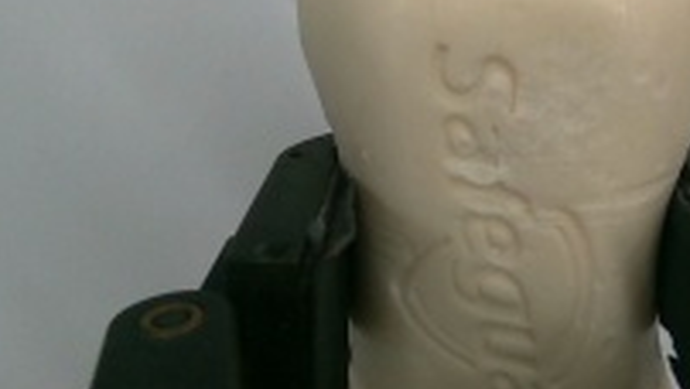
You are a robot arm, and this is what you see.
(1) Let me know the depth of pixel (x=674, y=281).
Solution: Somewhere near 8.2 cm.
(2) Let me know the depth of pixel (x=1, y=182).
Solution: Somewhere near 22.0 cm.
(3) Let me know the depth of pixel (x=192, y=114).
Solution: Somewhere near 21.8 cm.
(4) Let me know the depth of pixel (x=664, y=233).
Solution: Somewhere near 8.4 cm.
(5) Let me know the depth of pixel (x=688, y=267).
Solution: Somewhere near 7.9 cm.
(6) Let me know the depth of pixel (x=244, y=185).
Solution: Somewhere near 21.3 cm.
